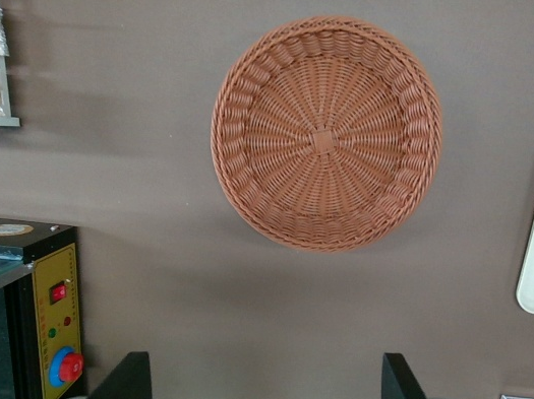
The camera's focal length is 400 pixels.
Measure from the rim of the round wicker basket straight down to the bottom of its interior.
approx. 4.5cm
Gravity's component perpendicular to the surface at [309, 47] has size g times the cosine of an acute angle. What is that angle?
approx. 64 degrees
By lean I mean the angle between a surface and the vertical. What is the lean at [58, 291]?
approx. 0 degrees
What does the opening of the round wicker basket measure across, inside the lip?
approx. 27.4cm
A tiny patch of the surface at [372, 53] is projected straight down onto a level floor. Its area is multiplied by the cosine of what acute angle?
approx. 61 degrees
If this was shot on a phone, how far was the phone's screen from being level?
approx. 12 degrees
